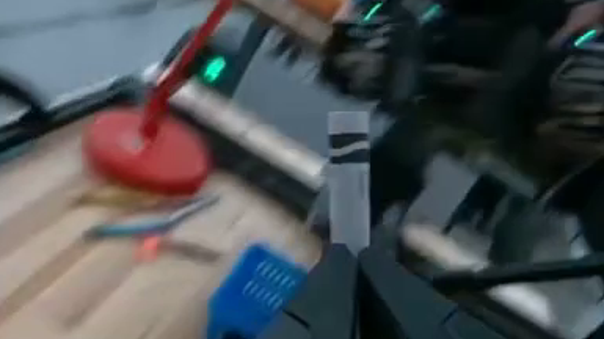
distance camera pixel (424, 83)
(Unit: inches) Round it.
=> about 13 inches
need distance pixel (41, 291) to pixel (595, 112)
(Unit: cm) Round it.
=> about 43 centimetres
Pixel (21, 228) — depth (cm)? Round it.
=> about 45 centimetres
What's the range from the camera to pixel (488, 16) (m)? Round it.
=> about 0.32 metres
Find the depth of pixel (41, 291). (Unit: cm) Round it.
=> about 41 centimetres
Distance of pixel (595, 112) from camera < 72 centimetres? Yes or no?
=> yes
